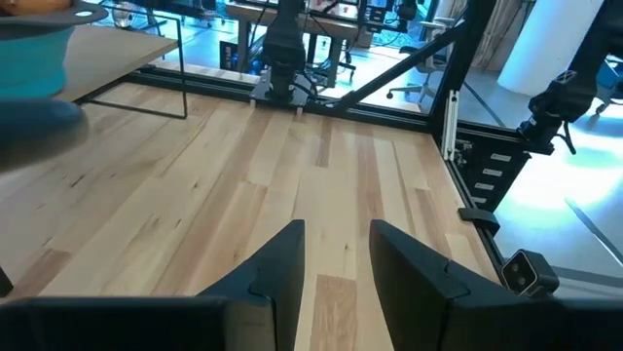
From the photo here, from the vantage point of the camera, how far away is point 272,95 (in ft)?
2.363

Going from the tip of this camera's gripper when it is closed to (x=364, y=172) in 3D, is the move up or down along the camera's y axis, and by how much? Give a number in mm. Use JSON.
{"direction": "up", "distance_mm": 31}

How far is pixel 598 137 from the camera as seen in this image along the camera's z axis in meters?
3.406

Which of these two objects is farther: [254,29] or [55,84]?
[254,29]

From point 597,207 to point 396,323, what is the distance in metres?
2.970

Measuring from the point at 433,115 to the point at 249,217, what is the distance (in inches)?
19.59

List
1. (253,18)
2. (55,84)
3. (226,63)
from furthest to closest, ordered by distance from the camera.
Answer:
(226,63)
(253,18)
(55,84)

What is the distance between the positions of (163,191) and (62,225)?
118 mm

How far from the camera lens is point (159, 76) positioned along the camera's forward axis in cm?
73.6

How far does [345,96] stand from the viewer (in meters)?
0.723

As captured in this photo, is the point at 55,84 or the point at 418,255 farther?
the point at 55,84

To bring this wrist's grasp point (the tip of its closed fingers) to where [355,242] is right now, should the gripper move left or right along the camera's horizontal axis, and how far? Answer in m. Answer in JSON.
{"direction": "right", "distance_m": 0.046}

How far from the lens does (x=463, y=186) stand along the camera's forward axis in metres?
0.572

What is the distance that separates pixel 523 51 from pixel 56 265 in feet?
15.599

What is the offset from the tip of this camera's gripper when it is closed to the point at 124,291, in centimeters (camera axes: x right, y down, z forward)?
(-20.2, 9.4, 20.7)

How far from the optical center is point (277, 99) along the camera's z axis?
2.341ft

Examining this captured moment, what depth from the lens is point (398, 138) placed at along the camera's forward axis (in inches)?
27.35

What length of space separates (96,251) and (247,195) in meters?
0.194

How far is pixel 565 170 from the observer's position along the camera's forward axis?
2.665m

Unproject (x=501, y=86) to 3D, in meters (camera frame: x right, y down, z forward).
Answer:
(2.513, -1.235, 4.176)

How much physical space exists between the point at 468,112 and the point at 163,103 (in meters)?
3.262

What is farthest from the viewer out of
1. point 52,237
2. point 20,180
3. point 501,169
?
point 501,169

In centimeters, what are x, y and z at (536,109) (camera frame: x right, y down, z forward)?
(50.4, -15.6, 70.5)

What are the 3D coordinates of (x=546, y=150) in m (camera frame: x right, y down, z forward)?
(0.546, -0.066, 0.732)

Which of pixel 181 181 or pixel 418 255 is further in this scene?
pixel 181 181

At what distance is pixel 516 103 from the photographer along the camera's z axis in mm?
3694

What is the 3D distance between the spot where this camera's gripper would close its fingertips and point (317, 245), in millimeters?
302
